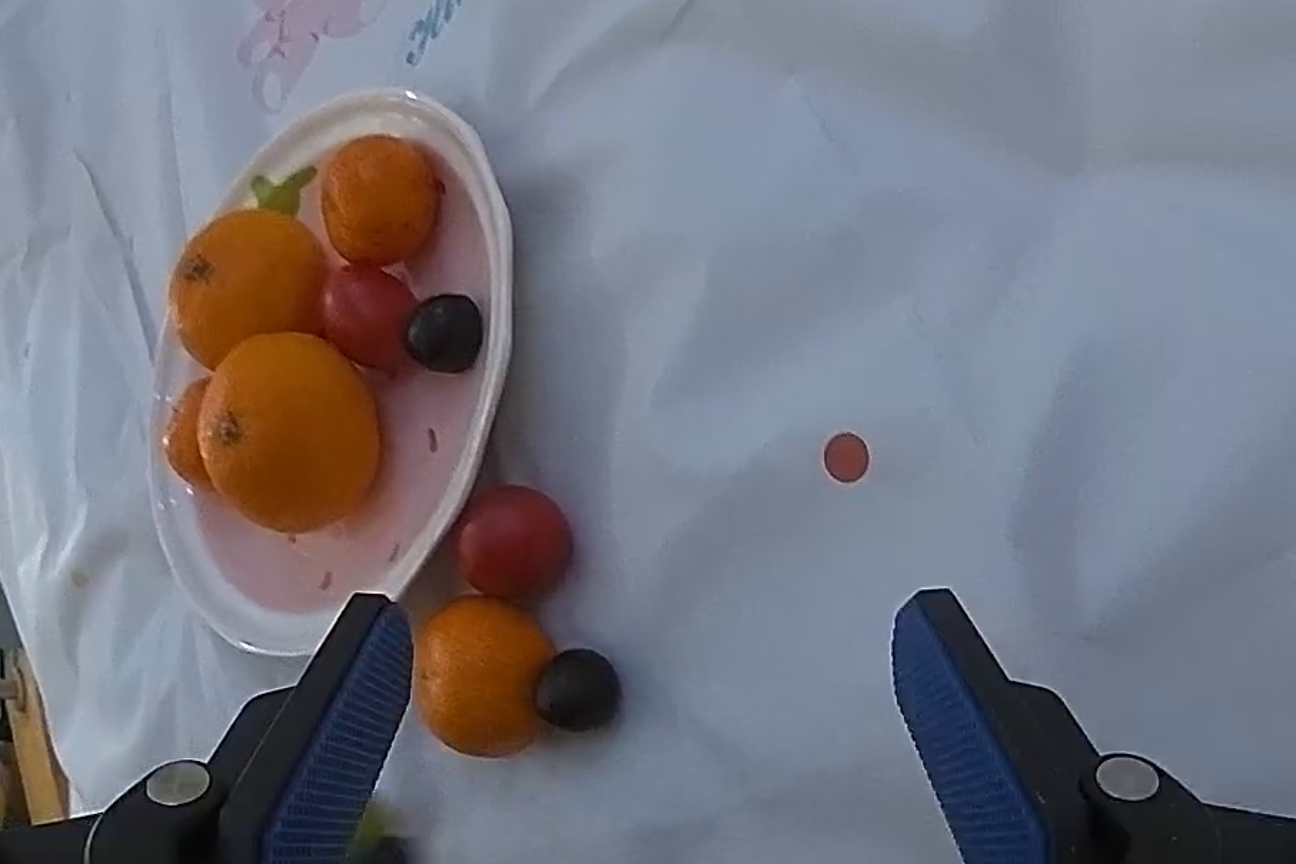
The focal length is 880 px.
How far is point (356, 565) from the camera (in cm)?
27.2
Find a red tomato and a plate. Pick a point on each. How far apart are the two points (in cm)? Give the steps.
Red tomato: at (515, 542), depth ≈ 22.5 cm
Plate: at (261, 588), depth ≈ 28.5 cm
Gap in the image plane ≈ 10.8 cm
Depth gap = 28.5 - 22.5 = 6.0 cm
Total distance = √(gap in the image plane² + depth gap²) = √(10.8² + 6.0²) = 12.4 cm
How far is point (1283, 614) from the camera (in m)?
0.13
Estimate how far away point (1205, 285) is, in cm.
15.0
